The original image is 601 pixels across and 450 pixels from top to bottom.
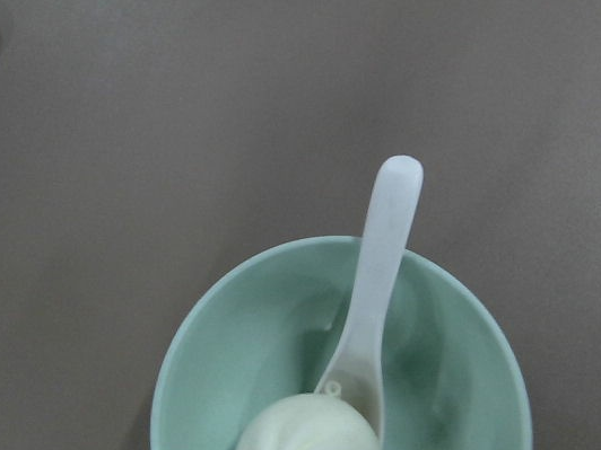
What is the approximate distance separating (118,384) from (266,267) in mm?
106

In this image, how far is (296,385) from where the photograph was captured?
0.777 feet

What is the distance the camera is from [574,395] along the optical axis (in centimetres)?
22.4

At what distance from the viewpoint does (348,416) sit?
207 millimetres

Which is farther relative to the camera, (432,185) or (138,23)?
(138,23)

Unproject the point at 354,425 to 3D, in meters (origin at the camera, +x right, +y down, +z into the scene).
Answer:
(0.021, 0.080, 0.204)

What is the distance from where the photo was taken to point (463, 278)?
24.8 centimetres

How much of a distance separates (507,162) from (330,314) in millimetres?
119

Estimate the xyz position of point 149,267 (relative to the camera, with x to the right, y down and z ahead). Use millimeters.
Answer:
(-79, 23, 274)

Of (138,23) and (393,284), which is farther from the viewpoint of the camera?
(138,23)

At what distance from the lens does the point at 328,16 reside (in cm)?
31.3

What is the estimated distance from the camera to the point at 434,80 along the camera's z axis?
0.942 ft

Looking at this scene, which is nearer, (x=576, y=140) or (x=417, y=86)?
(x=576, y=140)

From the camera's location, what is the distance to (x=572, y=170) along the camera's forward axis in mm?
258

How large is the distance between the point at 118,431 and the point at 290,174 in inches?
6.08

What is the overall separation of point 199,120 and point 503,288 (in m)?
0.186

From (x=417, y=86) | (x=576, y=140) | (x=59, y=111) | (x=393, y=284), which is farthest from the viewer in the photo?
(x=59, y=111)

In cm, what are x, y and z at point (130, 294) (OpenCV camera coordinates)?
(-8.8, 3.6, 27.0)

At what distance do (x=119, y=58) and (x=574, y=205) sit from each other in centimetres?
27.2

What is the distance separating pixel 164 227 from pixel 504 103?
0.192 m

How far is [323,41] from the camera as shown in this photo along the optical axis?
1.008ft

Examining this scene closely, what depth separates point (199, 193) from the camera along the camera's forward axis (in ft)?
0.934

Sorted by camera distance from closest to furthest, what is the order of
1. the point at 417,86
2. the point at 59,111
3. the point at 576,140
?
the point at 576,140 < the point at 417,86 < the point at 59,111
